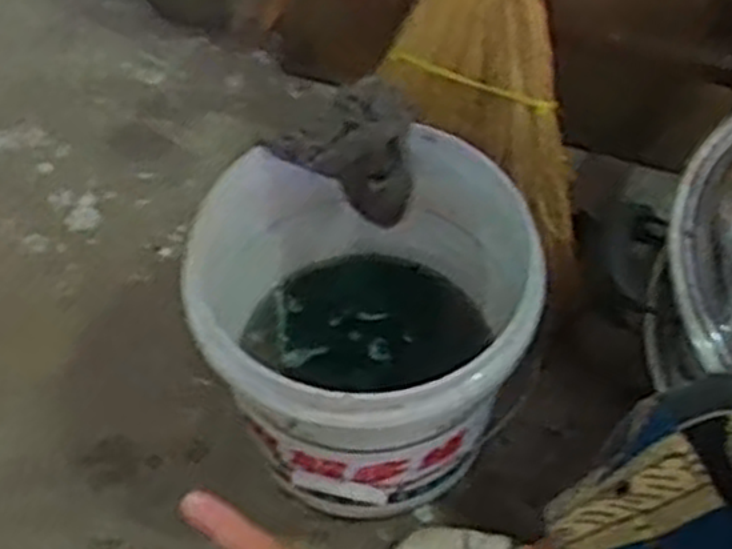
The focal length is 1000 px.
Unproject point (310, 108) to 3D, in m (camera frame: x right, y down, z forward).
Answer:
(-0.063, -0.186, 1.125)

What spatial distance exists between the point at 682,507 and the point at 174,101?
900 millimetres

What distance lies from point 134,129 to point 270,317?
0.378 metres

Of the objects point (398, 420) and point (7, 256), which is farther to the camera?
point (7, 256)

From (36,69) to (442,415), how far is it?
28.62 inches

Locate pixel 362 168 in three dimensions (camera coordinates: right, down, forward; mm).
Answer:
(-3, -85, 802)

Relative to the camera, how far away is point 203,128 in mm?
1216

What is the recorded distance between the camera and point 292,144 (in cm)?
79.0

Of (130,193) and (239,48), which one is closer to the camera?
(130,193)

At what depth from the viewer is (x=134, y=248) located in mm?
1063

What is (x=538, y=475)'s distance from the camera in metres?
0.927

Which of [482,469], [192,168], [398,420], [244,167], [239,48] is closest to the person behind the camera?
[398,420]

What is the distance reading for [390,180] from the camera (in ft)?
2.656

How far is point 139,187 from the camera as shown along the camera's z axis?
112.4 cm

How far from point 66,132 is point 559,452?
67.0 centimetres

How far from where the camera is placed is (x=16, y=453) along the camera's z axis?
93.6cm

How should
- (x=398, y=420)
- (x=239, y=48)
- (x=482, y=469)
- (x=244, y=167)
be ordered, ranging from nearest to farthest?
1. (x=398, y=420)
2. (x=244, y=167)
3. (x=482, y=469)
4. (x=239, y=48)

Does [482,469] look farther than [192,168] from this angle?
No

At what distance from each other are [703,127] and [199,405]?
643mm

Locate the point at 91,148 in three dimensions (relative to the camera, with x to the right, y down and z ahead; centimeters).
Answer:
(-31.5, -14.4, 116.0)

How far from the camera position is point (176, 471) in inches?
35.81

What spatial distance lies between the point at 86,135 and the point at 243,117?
0.593ft

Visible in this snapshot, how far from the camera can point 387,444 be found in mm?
740
